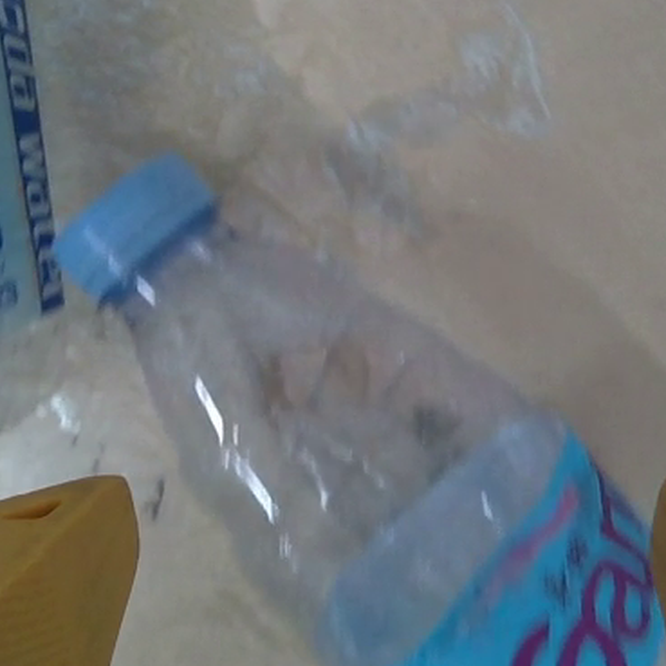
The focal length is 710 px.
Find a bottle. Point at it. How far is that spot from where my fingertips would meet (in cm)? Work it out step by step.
Where the fingertips would meet: at (394, 508), depth ≈ 9.4 cm
Bottle: at (426, 518), depth ≈ 13.9 cm
Forward = object depth − fingertip depth = 13.9 − 9.4 = 4.5 cm
Right of the fingertips ≈ 0.7 cm
Down from the fingertips ≈ 1.8 cm
Distance = √(forward² + right² + down²) = √(4.5² + 0.7² + 1.8²) = 4.9 cm
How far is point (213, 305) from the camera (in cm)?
17.2
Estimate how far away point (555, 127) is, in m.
0.169
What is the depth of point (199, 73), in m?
0.165
